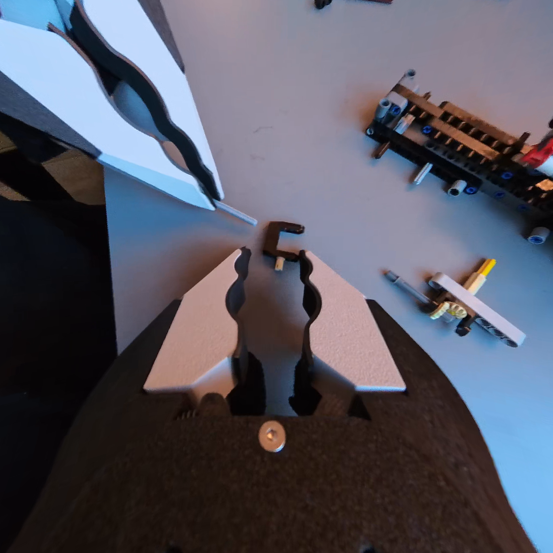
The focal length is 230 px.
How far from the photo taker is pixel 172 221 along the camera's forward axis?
0.542 ft

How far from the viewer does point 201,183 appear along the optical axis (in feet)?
0.45

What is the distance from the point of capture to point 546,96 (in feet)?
0.58

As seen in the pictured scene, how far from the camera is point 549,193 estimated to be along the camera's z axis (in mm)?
137

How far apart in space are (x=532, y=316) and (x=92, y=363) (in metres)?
0.27

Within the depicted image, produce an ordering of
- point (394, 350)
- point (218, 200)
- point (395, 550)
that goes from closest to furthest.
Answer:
point (395, 550), point (394, 350), point (218, 200)

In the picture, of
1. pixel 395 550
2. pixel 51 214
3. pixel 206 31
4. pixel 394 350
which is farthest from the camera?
pixel 206 31

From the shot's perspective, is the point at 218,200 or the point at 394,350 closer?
the point at 394,350

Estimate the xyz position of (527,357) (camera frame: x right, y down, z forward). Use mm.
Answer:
(146, 47, 135)

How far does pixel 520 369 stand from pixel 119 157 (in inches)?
9.47

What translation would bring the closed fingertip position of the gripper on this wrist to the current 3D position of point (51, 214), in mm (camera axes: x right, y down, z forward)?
(-169, -32, 23)

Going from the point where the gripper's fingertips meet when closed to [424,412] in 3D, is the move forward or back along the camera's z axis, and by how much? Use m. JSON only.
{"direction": "back", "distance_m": 0.095}

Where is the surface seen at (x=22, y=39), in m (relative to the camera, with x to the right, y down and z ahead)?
(-0.088, -0.082, 0.080)

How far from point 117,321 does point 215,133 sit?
15.4 cm

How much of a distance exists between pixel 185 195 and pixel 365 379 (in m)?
0.13

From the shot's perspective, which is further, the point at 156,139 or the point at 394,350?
the point at 156,139

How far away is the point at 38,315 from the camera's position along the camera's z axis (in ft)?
0.46

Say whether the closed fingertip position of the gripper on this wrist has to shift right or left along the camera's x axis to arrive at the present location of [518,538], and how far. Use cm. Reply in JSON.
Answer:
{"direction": "right", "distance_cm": 4.3}

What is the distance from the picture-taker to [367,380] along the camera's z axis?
0.06m

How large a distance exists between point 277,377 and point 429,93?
232mm

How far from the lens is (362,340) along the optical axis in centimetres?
7.6

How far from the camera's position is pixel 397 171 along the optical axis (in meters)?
0.17

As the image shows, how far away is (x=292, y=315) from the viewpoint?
147 mm

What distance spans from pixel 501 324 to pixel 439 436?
0.12 metres

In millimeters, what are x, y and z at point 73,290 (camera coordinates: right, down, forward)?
(-134, 9, 154)

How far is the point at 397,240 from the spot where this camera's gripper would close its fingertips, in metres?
0.08
